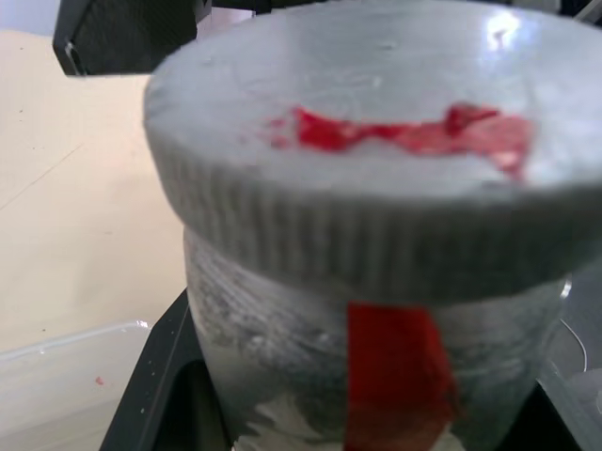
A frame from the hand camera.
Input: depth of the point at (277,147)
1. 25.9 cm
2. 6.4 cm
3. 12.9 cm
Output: 2. 6.4 cm
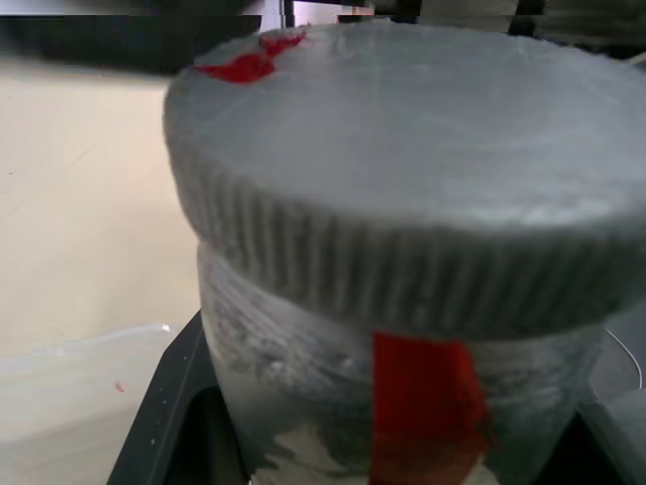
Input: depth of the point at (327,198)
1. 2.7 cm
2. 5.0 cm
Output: 2. 5.0 cm
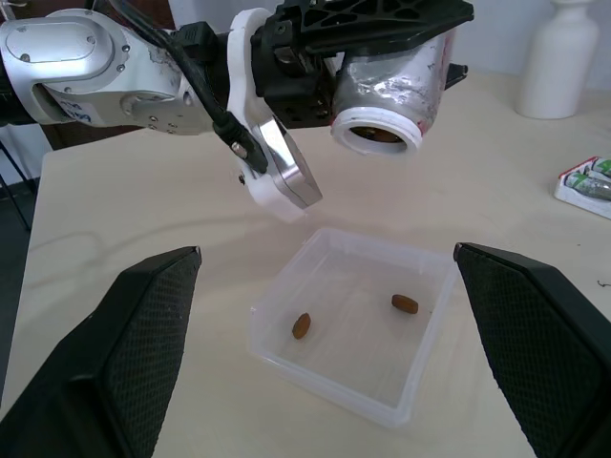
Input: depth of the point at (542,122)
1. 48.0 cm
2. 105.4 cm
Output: 1. 48.0 cm
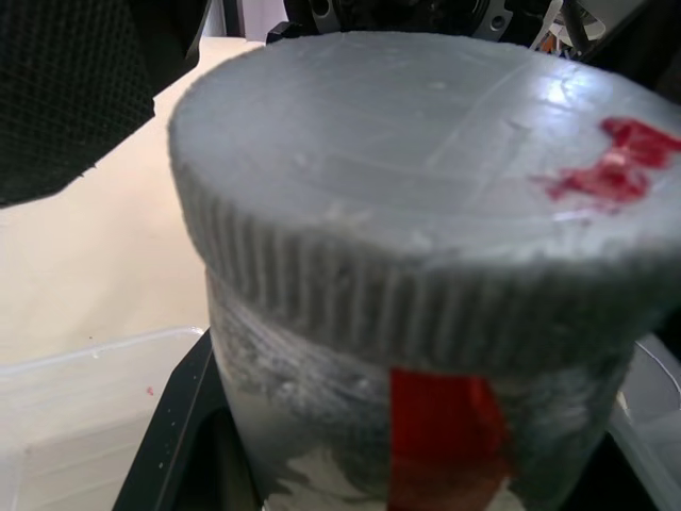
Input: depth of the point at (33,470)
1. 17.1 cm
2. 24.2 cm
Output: 1. 17.1 cm
